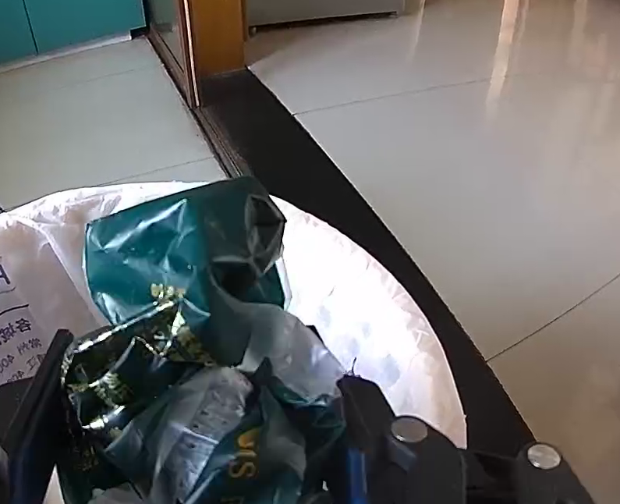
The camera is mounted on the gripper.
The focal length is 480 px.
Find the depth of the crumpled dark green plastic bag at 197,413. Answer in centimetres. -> Around 8.3 centimetres
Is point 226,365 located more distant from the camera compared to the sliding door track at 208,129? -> No
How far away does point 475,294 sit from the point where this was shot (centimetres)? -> Around 87.7 centimetres
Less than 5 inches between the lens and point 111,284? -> Yes
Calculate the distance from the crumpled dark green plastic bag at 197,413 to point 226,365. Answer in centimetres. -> Around 1.1 centimetres
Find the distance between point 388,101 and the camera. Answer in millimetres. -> Around 1354 millimetres
